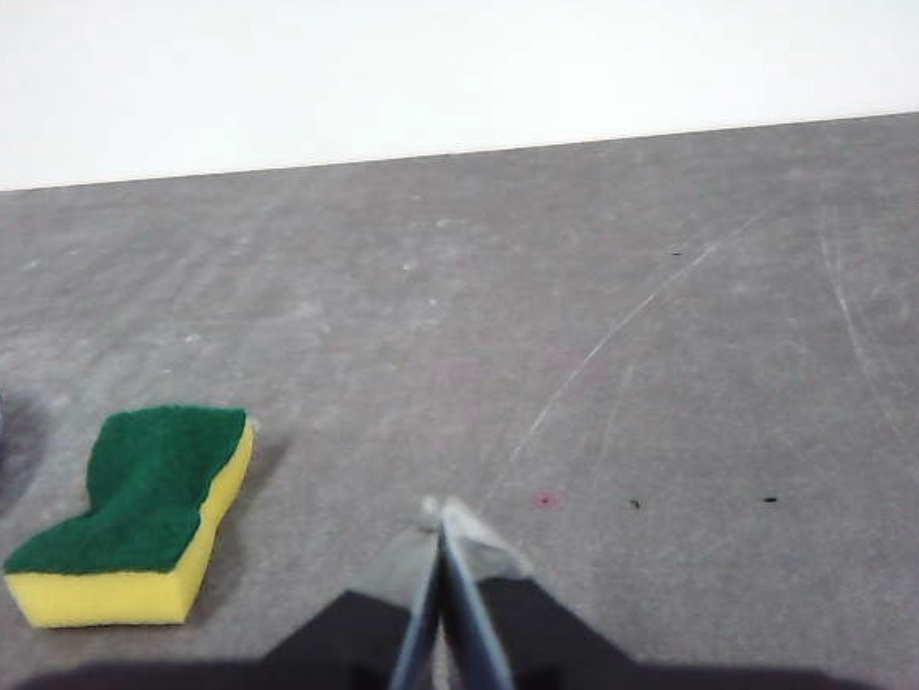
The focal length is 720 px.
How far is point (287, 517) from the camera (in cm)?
32.2
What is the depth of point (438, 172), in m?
0.71
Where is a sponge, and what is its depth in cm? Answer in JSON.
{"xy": [125, 562], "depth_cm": 25.7}
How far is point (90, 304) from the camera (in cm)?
54.0
